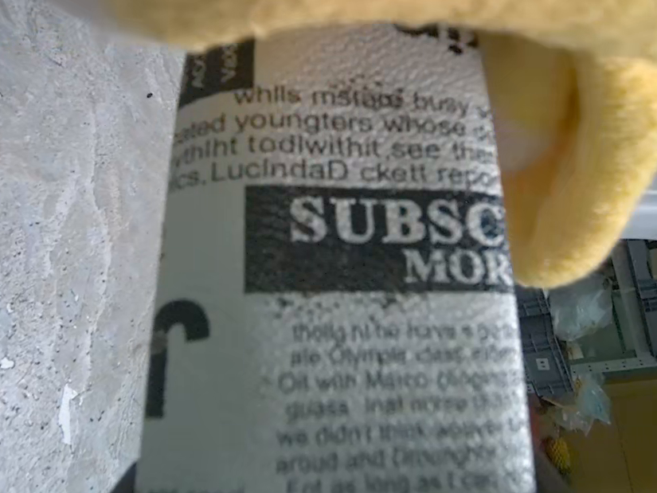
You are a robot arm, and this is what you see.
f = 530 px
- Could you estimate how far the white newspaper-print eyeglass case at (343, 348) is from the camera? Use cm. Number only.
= 8.8
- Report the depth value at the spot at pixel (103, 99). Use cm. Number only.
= 28.6
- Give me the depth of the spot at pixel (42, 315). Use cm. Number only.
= 23.9
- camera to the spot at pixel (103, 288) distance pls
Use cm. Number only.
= 26.7
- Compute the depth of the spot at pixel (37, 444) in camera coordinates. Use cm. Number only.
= 23.0
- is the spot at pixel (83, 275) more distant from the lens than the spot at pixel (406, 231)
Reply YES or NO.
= YES
